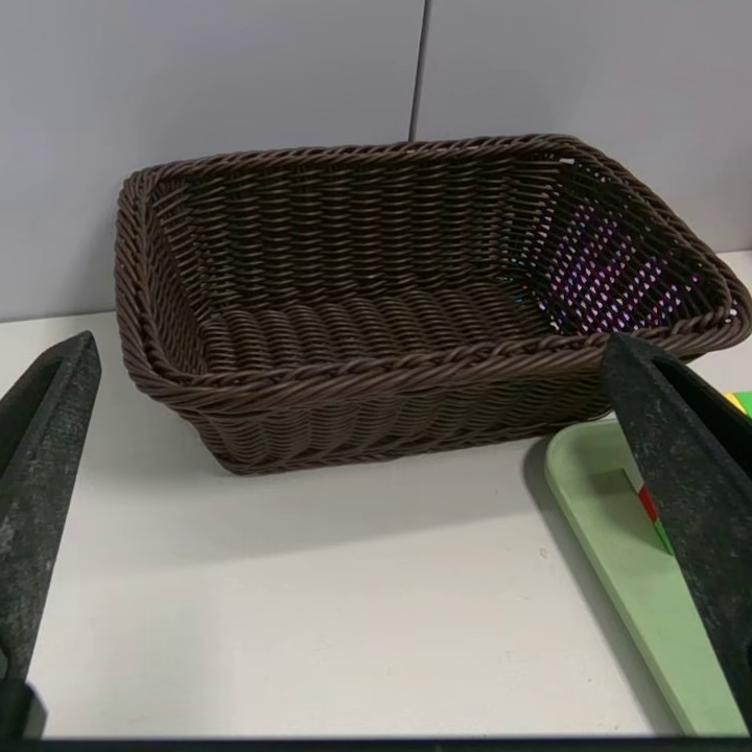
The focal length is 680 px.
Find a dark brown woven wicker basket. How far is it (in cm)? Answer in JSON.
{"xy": [376, 294], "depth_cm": 46.6}
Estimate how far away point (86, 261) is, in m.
0.445
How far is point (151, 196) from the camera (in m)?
0.394
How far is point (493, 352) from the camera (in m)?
0.291
